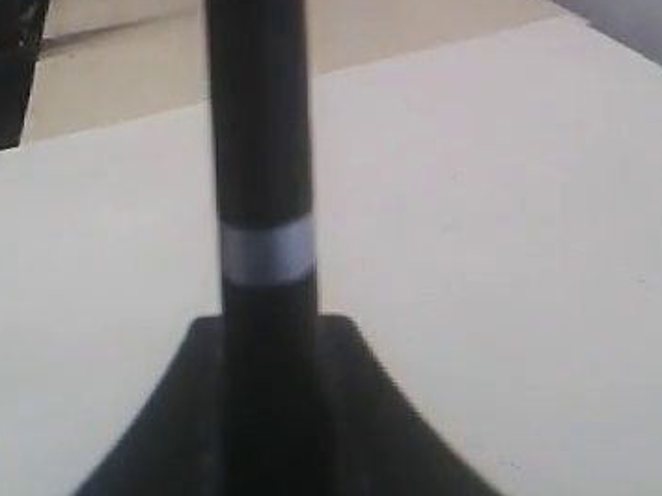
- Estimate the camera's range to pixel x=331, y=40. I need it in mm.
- 1173 mm.
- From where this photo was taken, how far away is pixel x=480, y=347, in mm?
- 594 mm.
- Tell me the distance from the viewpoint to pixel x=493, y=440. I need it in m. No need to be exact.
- 0.53 m.
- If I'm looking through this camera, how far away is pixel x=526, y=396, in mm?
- 553 mm.
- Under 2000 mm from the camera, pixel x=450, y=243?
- Yes.
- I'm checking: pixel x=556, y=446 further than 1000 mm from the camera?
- No.
